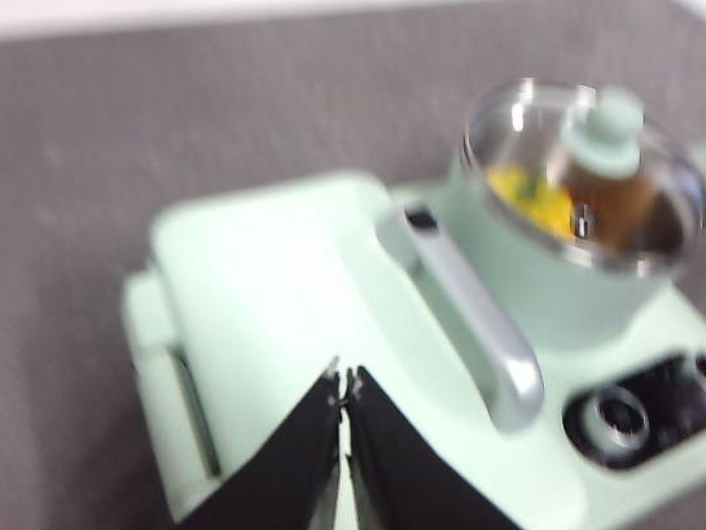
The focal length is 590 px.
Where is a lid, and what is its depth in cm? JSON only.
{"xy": [625, 215], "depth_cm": 39.8}
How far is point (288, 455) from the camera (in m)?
0.086
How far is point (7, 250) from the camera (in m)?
0.440
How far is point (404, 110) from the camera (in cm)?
64.6
